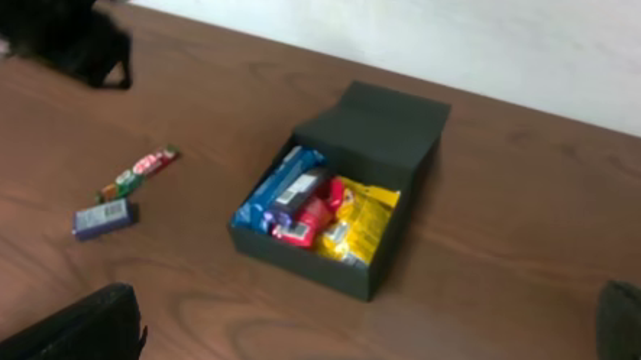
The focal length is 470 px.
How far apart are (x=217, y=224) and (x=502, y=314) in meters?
0.419

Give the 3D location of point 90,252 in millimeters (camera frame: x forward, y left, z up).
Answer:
(706, 326, -102)

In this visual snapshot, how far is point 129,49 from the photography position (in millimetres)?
468

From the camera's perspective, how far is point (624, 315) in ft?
0.261

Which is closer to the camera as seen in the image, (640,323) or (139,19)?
(640,323)

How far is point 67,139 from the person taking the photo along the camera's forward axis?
0.861 metres

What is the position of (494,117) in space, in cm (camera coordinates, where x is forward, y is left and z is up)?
(82.9, -31.8, 11.4)

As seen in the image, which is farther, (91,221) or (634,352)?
(91,221)

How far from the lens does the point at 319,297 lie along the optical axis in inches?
24.98

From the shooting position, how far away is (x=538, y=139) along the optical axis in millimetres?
787

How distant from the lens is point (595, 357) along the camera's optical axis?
0.555 metres

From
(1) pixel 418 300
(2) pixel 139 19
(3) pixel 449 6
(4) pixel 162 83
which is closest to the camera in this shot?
(1) pixel 418 300

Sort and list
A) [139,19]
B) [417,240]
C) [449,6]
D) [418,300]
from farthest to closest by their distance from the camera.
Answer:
[139,19]
[449,6]
[417,240]
[418,300]

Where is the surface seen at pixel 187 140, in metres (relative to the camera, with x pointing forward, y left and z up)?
(0.840, 0.230, 0.070)

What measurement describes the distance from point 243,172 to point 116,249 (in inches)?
8.45

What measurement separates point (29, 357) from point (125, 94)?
3.090ft

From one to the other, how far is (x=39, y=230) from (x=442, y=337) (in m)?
0.598

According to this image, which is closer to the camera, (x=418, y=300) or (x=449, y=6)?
(x=418, y=300)

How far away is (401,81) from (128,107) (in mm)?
525

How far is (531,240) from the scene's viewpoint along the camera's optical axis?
2.170 feet

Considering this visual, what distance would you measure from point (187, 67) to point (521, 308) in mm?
768

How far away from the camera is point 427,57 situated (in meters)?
0.878

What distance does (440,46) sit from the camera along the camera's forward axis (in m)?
0.851
